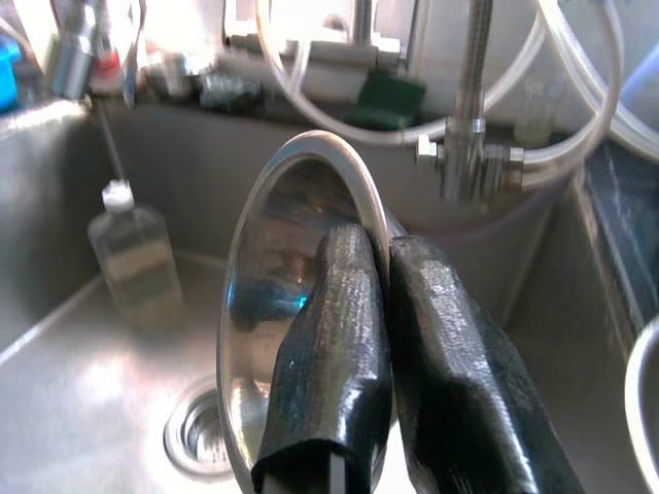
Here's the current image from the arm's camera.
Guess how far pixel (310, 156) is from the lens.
I'd say 5.3 inches.
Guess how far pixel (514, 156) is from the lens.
The camera is 10.7 inches from pixel (514, 156).
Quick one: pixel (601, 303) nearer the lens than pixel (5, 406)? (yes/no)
yes
